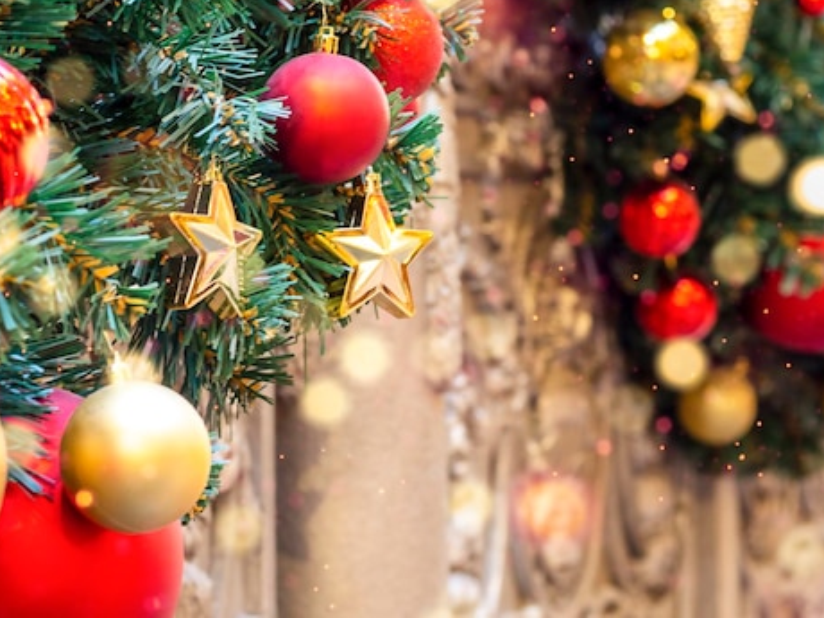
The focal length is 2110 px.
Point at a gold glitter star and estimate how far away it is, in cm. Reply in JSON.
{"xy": [377, 257], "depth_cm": 121.7}
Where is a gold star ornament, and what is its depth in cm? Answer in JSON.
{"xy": [212, 248], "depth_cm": 113.8}
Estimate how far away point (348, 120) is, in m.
1.171
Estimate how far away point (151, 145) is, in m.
1.170
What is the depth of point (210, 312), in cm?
119.1
